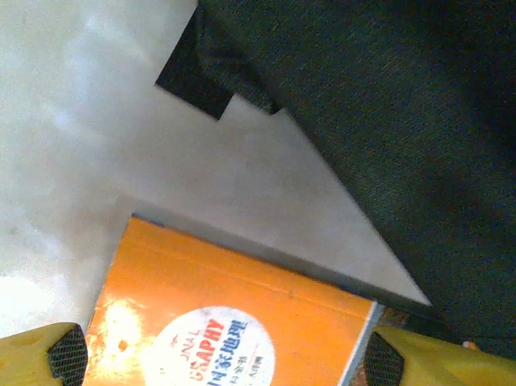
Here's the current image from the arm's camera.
1. Give the distance from the end effector fingertips to the orange book.
[1] 0.6 cm [2] 1.1 cm [3] 2.2 cm [4] 4.4 cm
[4] 4.4 cm
